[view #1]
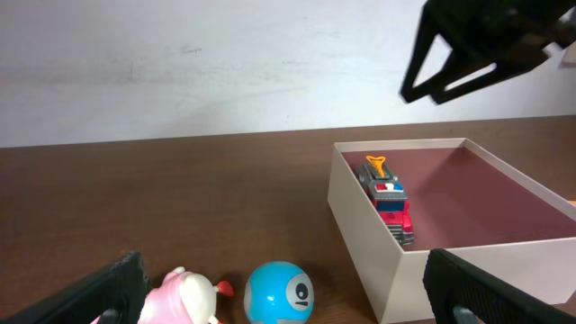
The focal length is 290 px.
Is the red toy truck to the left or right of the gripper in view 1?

right

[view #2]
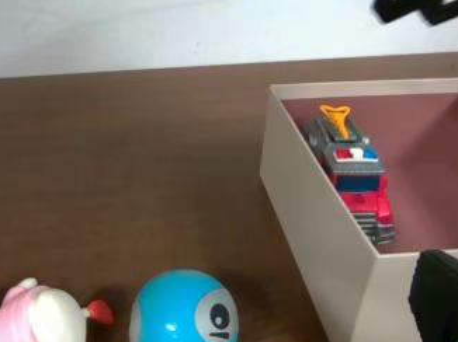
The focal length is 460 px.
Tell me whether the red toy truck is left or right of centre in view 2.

right

